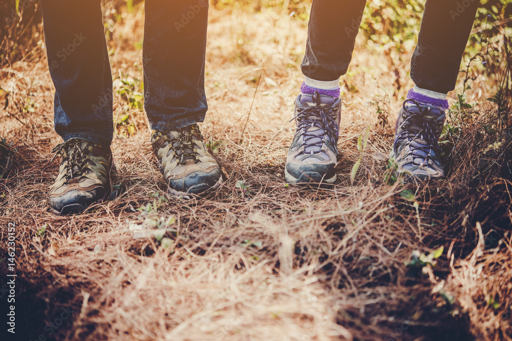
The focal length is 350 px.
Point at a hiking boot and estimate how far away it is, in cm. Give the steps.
Position in the image: (314, 140)
Edge pixels: (308, 182), (321, 95)
Apparent size = √((321 - 308)² + (182 - 95)²) = 88 px
Real size ≈ 17.2 cm
Distance from the camera = focal length · real size / apparent size = 350 · 17.2 / 88 = 68.4 cm
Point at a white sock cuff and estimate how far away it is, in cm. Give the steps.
Position in the image: (322, 84)
Edge pixels: (304, 82), (339, 86)
Apparent size = √((339 - 304)² + (86 - 82)²) = 35 px
Real size ≈ 6.9 cm
Distance from the camera = focal length · real size / apparent size = 350 · 6.9 / 35 = 69.0 cm
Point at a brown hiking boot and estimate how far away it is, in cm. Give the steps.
Position in the image: (81, 176)
Edge pixels: (65, 214), (93, 143)
Apparent size = √((93 - 65)² + (214 - 143)²) = 76 px
Real size ≈ 14.0 cm
Distance from the camera = focal length · real size / apparent size = 350 · 14.0 / 76 = 64.5 cm
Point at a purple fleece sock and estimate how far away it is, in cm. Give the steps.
Position in the image: (320, 91)
Edge pixels: (300, 88), (339, 93)
Apparent size = √((339 - 300)² + (93 - 88)²) = 39 px
Real size ≈ 7.8 cm
Distance from the camera = focal length · real size / apparent size = 350 · 7.8 / 39 = 70.0 cm
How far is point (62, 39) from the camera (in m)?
0.588
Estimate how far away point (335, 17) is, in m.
0.621
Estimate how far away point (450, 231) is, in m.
0.522
